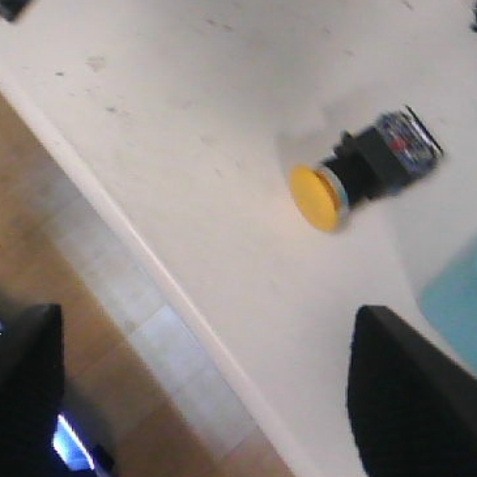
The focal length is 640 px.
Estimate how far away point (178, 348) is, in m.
1.136
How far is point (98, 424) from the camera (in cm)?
110.6
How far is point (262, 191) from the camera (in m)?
0.373
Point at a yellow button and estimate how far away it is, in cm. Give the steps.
Position in the image: (319, 204)
Edge pixels: (295, 167), (335, 227)
Apparent size = √((335 - 295)² + (227 - 167)²) = 72 px
Real size ≈ 3.8 cm
Depth = focal length · real size / apparent size = 640 · 3.8 / 72 = 33.8 cm
